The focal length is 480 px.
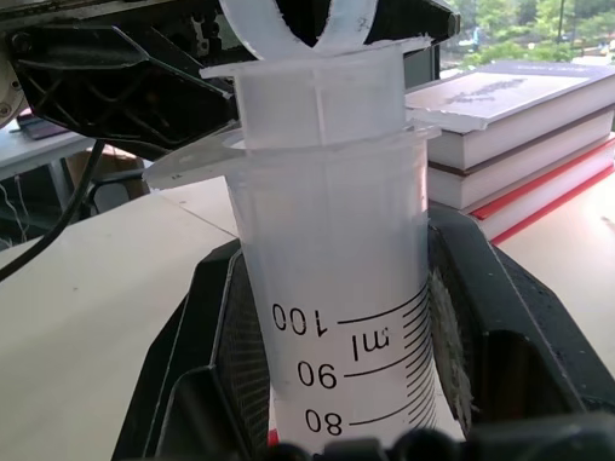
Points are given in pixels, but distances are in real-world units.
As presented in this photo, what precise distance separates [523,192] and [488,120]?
83 millimetres

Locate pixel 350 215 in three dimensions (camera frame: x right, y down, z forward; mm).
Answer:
(6, -2, 72)

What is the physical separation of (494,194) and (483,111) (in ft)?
0.215

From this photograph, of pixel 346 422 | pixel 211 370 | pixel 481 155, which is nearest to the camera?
pixel 211 370

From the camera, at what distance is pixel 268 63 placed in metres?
0.067

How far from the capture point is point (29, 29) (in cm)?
11.5

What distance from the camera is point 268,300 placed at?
8.0 cm

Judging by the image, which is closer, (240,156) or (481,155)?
(240,156)

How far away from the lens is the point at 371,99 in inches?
2.69

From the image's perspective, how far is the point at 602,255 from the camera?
1.251 feet

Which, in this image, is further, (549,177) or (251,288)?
(549,177)

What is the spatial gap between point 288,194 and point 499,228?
0.372m

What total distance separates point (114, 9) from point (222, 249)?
8.1 centimetres

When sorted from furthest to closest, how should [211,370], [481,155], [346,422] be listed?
1. [481,155]
2. [346,422]
3. [211,370]

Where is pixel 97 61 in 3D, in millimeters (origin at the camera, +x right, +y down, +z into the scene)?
(-45, -36, 100)

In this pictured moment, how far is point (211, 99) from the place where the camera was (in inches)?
3.02

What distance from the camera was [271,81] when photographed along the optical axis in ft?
0.221

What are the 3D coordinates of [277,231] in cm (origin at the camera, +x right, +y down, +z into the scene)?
(-0.5, 0.0, 7.4)

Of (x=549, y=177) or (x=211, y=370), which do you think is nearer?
(x=211, y=370)

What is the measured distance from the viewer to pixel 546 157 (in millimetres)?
399

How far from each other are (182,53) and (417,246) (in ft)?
0.182

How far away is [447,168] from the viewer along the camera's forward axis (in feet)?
1.216
